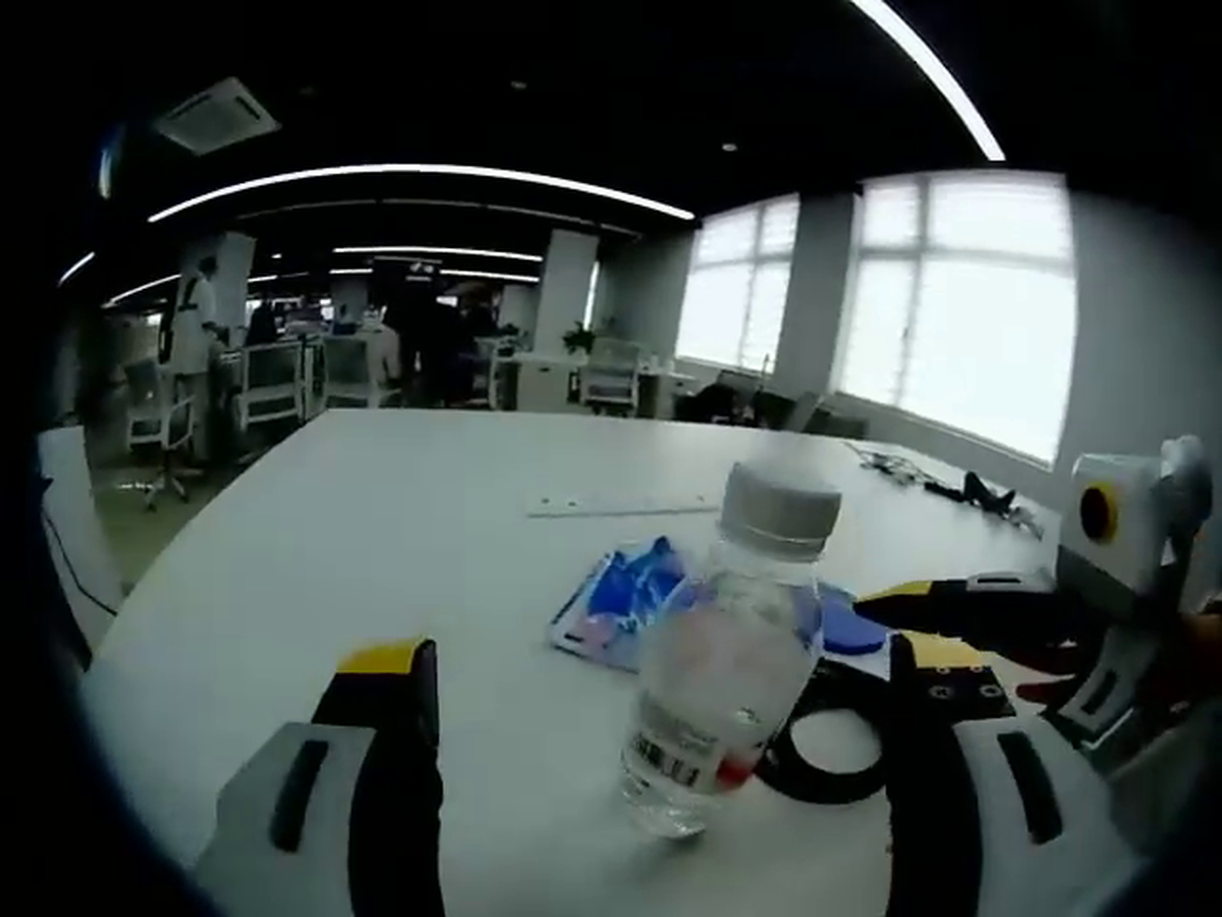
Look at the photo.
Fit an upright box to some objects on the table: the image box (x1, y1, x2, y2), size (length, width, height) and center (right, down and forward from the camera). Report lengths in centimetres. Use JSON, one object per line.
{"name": "clear plastic bottle", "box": [621, 462, 840, 839], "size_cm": [4.9, 2.4, 17.9], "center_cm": [2.7, 9.2, 11.3]}

